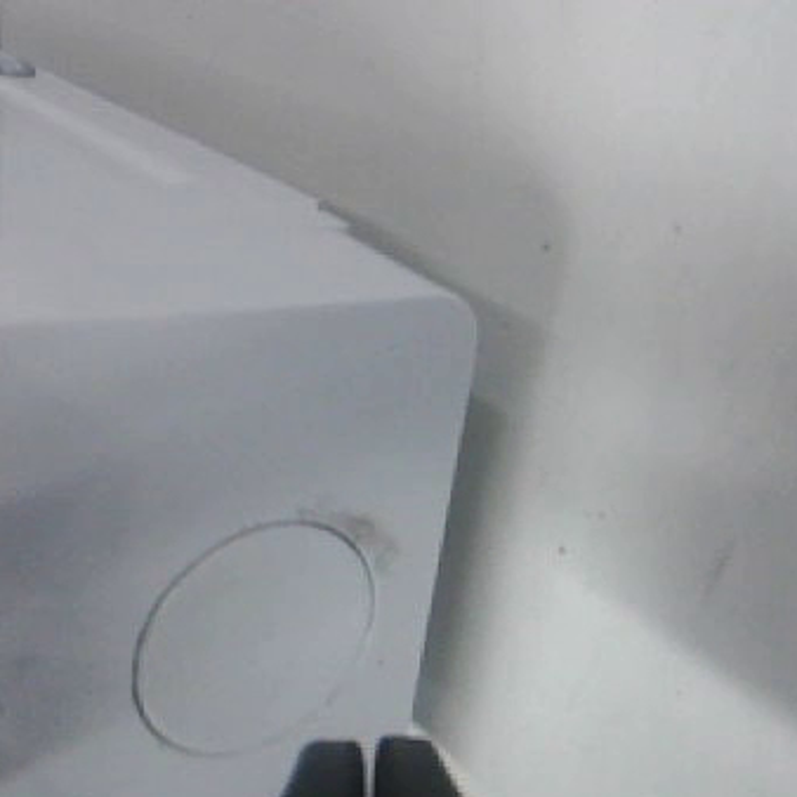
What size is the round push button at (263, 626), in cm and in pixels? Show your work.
Physical span ≈ 3.5 cm
Endpoints: (155, 735), (350, 540)
Span in the image = √((350 - 155)² + (735 - 540)²) = 276 px
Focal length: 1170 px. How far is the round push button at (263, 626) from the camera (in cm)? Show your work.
Depth = focal length · physical span / span in the image = 1170 · 3.5 / 276 = 14.8 cm
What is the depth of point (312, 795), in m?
0.10
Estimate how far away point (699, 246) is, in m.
0.14
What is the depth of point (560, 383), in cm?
16.3
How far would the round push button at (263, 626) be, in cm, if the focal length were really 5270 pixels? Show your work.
Depth = focal length · physical span / span in the image = 5270 · 3.5 / 276 = 66.8 cm
